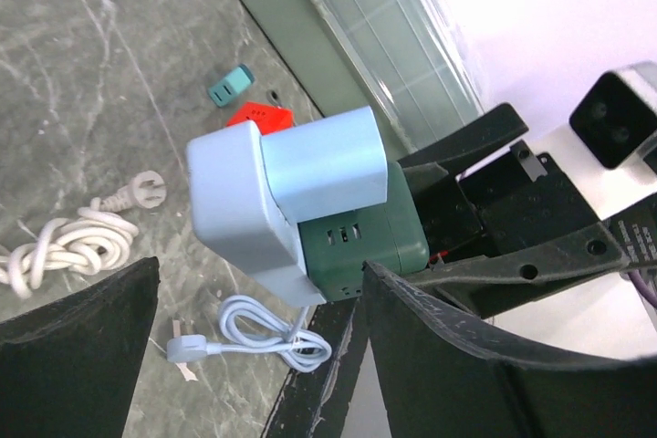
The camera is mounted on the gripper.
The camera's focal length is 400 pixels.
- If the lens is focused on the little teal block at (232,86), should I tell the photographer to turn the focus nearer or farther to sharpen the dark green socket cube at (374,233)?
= nearer
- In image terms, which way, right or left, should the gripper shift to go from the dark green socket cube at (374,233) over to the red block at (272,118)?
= left
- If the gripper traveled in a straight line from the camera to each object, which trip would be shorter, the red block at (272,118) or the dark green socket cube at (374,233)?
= the dark green socket cube
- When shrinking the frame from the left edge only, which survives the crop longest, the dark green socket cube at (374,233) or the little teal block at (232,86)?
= the dark green socket cube
